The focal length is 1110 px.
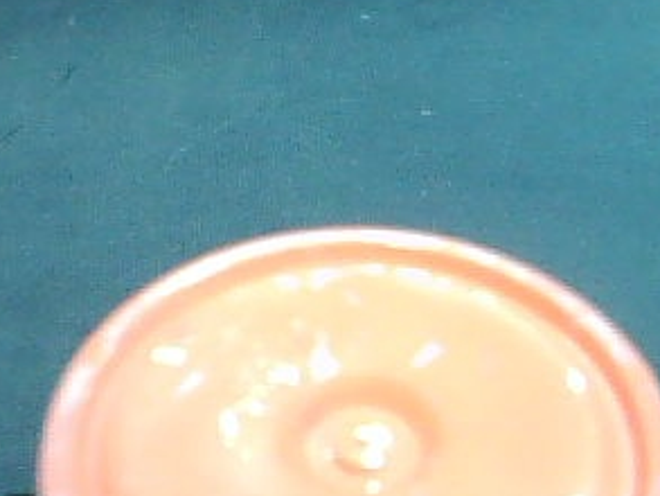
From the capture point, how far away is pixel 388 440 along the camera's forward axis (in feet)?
0.292

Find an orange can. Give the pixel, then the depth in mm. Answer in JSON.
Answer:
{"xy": [361, 431], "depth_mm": 90}

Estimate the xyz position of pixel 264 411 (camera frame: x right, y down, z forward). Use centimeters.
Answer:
(-0.5, 1.3, 9.1)

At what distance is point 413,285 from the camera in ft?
0.335

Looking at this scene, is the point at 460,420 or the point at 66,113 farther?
the point at 66,113

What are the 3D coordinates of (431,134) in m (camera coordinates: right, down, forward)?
(0.058, -0.065, 0.637)

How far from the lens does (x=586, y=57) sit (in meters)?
0.691

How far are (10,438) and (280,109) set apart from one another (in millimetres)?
265

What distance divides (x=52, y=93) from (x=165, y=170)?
0.112 m

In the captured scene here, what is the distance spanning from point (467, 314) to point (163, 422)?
0.028 meters

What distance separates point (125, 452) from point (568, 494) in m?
0.035

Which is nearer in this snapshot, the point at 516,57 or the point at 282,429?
the point at 282,429

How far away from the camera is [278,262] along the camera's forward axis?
104 mm

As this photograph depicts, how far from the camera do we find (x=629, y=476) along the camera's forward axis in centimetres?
8.6

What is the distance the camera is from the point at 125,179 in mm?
618

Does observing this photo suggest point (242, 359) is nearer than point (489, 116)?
Yes

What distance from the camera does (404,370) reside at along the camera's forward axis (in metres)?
0.095

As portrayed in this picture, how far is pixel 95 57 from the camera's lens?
2.337 ft
